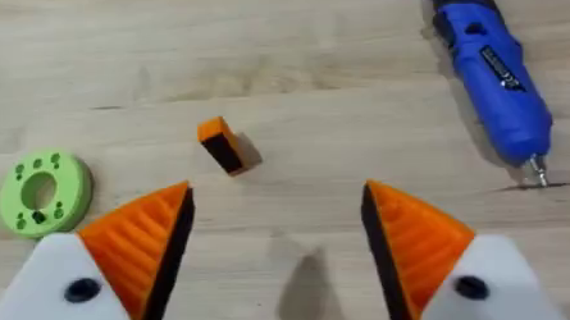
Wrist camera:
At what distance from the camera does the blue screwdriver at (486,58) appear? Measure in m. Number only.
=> 0.389
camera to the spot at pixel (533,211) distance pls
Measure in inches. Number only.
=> 15.0
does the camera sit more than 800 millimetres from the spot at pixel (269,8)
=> No.
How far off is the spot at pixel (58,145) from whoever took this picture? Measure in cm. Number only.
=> 47.2
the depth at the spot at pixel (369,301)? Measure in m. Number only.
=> 0.376
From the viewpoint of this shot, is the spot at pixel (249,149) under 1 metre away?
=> Yes.
